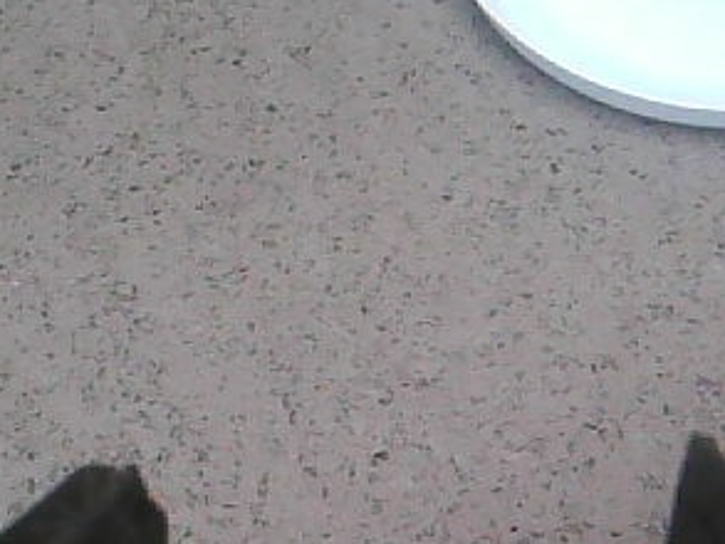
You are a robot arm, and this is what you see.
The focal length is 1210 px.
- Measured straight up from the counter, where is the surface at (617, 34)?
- 0.000 meters
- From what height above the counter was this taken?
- 0.293 meters
